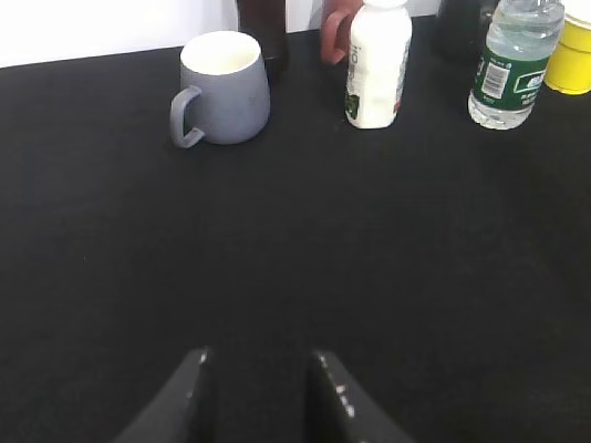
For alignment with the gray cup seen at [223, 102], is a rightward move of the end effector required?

no

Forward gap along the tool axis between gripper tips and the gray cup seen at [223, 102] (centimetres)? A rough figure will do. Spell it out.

forty-one centimetres

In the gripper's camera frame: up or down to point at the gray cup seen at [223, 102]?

up

